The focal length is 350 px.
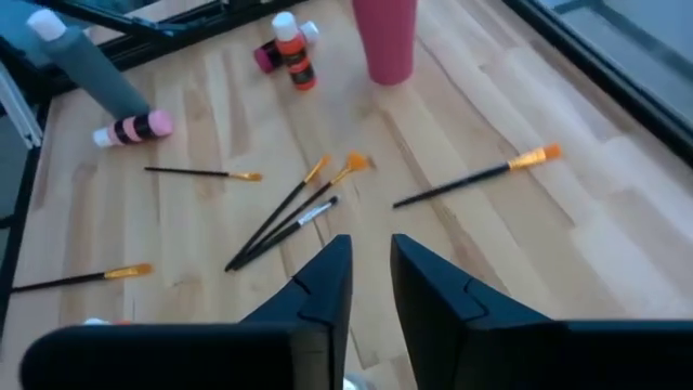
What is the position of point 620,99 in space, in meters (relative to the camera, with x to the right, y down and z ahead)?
(0.301, -0.102, 0.380)

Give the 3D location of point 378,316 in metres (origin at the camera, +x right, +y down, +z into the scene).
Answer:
(0.031, 0.113, 0.321)

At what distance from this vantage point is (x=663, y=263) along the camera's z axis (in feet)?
0.978

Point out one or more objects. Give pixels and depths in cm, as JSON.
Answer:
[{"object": "pink cup", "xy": [384, 38], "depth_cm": 40.5}, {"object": "orange bottle", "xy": [292, 60], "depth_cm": 44.6}]

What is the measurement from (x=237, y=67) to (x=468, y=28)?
345mm

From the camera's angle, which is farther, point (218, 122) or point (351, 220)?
point (218, 122)

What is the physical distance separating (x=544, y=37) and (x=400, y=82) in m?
0.197

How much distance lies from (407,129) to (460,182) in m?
0.095

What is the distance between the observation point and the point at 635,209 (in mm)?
325

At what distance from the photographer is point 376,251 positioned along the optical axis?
0.352 m

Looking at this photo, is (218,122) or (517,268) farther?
(218,122)

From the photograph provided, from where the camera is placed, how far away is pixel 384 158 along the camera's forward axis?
40.6cm

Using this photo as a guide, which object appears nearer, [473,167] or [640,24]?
[473,167]

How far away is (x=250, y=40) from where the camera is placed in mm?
575

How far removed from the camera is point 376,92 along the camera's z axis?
462 mm

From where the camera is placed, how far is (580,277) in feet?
1.000

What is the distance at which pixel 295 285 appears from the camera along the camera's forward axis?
73 mm

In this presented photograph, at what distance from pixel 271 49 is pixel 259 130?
5.00 inches
